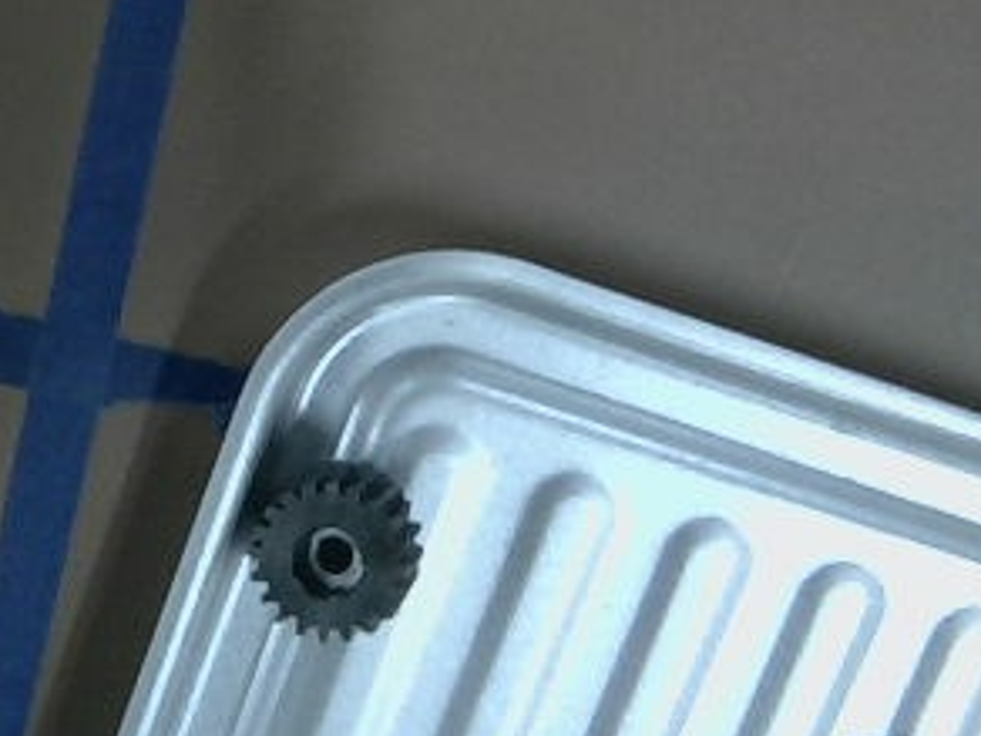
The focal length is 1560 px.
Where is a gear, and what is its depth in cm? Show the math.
Pixel: (337, 552)
Endpoints: (267, 594), (407, 512)
Apparent size = √((407 − 267)² + (594 − 512)²) = 162 px
Actual size ≈ 2.1 cm
Depth = focal length × actual size / apparent size = 1560 × 2.1 / 162 = 20.2 cm
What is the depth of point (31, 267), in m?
0.210
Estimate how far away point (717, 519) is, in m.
0.215
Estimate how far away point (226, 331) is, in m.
0.212
